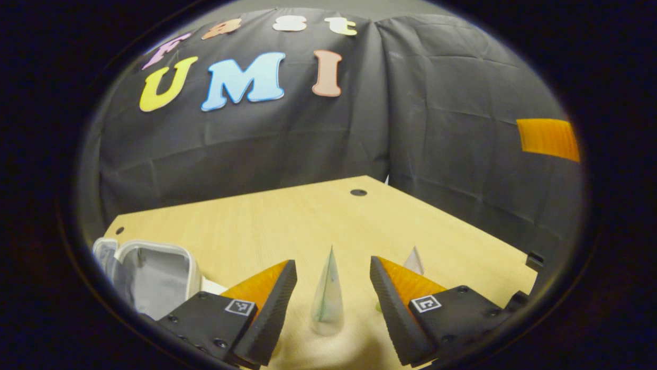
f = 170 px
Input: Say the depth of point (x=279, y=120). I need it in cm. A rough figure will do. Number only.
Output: 74
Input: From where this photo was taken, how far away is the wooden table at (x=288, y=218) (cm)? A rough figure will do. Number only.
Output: 45
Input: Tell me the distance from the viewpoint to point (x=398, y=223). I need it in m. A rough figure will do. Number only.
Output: 0.41
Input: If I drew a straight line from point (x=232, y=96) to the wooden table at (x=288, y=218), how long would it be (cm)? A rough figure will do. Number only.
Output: 68
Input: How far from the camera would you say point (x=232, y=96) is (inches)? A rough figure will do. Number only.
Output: 23
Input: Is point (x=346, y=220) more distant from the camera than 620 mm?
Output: No.
